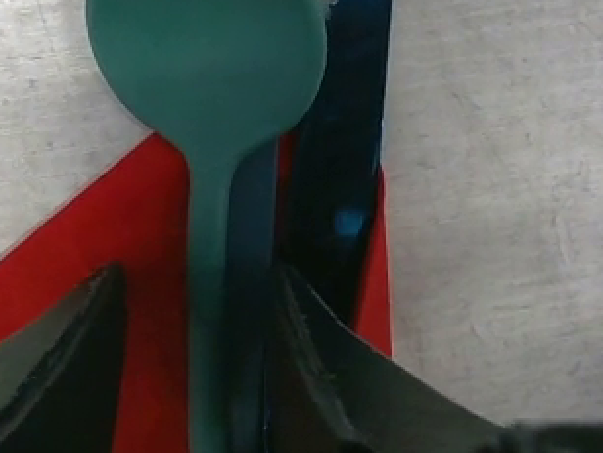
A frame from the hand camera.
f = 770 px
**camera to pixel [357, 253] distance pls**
6.0 in

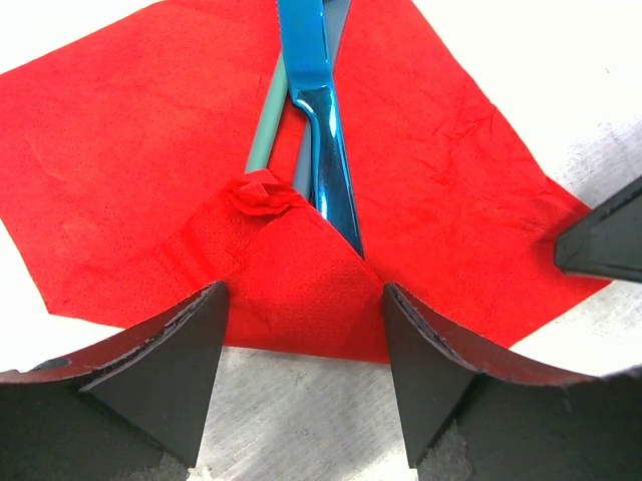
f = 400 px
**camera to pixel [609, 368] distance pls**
6.6 in

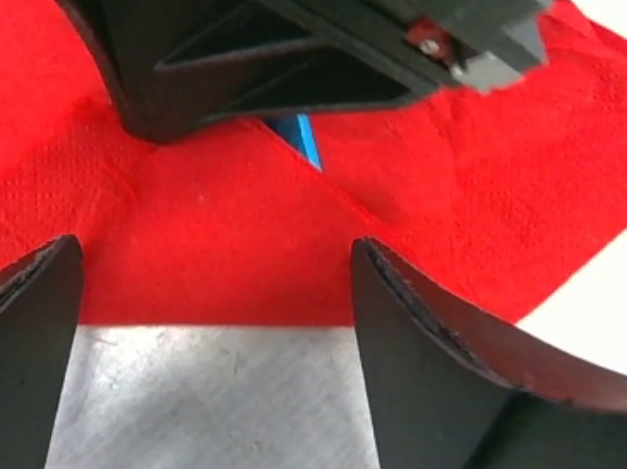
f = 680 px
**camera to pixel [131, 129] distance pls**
6.0 in

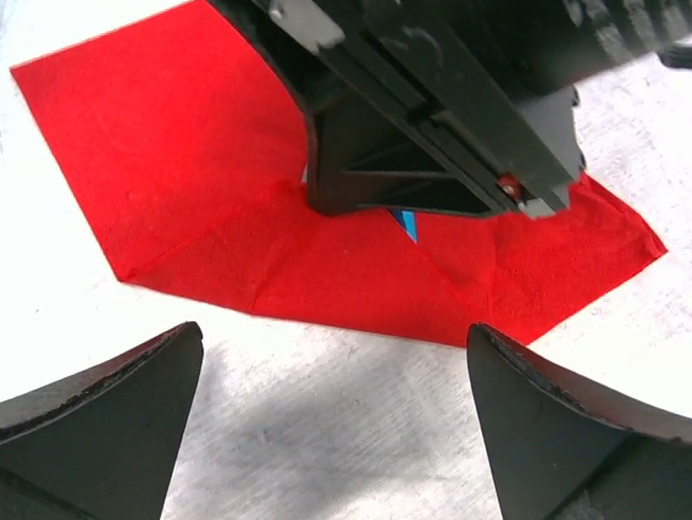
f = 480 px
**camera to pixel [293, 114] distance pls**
8.3 in

